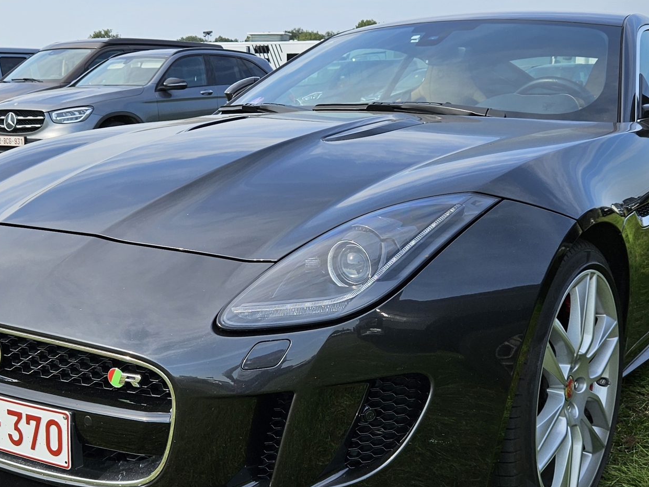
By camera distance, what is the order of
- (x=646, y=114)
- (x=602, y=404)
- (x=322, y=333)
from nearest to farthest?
(x=322, y=333), (x=602, y=404), (x=646, y=114)

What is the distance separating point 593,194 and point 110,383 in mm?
1250

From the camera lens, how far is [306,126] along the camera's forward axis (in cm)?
259

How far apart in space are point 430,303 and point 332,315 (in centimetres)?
20

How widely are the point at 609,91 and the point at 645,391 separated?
1.04 meters

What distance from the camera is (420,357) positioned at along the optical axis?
165 centimetres

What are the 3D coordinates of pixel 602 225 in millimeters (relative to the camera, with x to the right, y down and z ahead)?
(691, -46, 2152)

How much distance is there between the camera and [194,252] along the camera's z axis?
178 cm

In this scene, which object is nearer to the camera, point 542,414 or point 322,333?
point 322,333

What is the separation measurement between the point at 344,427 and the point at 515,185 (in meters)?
0.68

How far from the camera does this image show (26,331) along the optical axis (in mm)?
1669

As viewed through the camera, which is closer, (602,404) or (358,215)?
(358,215)

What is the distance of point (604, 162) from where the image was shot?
2.31 m

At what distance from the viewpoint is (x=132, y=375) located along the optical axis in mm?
1637

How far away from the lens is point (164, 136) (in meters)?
2.66

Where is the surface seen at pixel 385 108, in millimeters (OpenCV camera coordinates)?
(204, -454, 2881)

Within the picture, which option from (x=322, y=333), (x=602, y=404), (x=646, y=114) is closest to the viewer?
(x=322, y=333)

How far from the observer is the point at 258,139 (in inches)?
96.3

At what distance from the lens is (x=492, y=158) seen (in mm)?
2075

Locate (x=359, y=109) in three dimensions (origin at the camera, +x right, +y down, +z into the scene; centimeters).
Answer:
(12, -46, 293)

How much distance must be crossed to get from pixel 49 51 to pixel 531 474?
10505 millimetres

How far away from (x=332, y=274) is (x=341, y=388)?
0.72ft

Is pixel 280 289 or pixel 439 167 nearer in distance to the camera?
pixel 280 289
